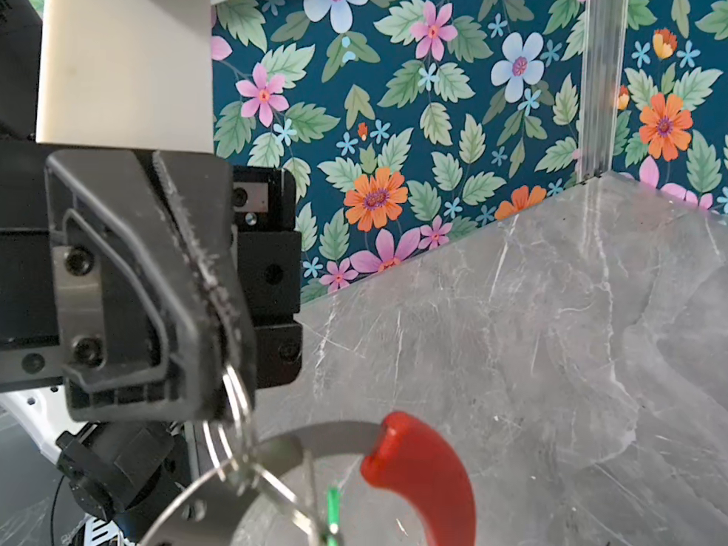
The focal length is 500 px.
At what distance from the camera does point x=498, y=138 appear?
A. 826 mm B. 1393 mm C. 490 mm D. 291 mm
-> A. 826 mm
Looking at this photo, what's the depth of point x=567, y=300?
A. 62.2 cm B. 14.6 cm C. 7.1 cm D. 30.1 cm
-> A. 62.2 cm
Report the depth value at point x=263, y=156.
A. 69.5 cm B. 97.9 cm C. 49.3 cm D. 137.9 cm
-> A. 69.5 cm
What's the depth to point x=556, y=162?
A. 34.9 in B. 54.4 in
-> A. 34.9 in
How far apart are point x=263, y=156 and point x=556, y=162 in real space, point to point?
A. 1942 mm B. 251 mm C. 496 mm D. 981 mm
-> C. 496 mm
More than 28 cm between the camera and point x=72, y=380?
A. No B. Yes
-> A. No
